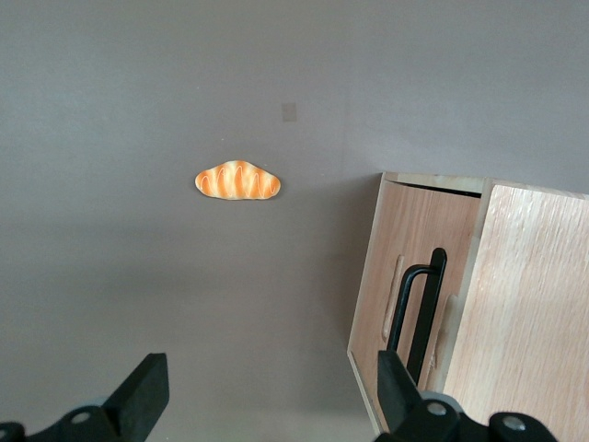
camera depth of the spot at pixel <155, 375> = 13.4 cm
closer one (the top drawer at <405, 249>, the striped bread roll at <238, 180>) = the top drawer
the spot at pixel <75, 336> to the long black bar handle at <421, 308> straight line = 59.7 cm
the spot at pixel <75, 336> farther than the long black bar handle at <421, 308> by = 24.7 cm
the spot at pixel <399, 25> depth estimate = 57.6 cm
